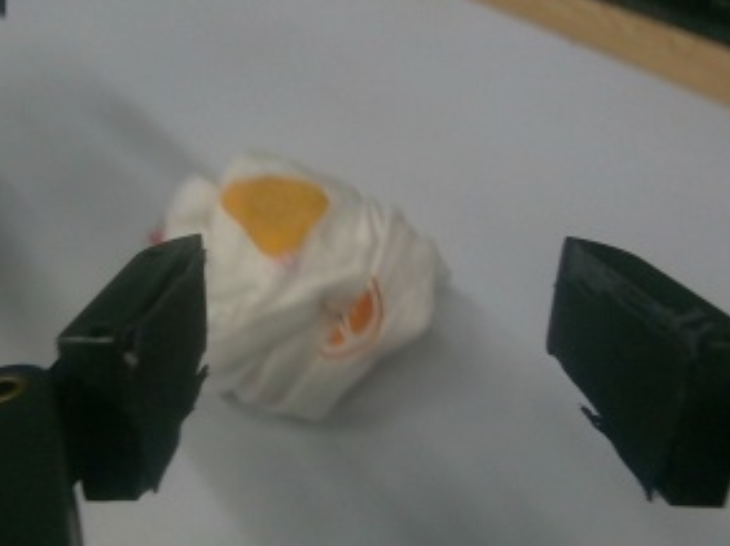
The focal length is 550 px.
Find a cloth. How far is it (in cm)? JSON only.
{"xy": [325, 273], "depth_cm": 15.3}
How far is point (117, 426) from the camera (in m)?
0.07
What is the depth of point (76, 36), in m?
0.35
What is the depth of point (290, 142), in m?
0.27
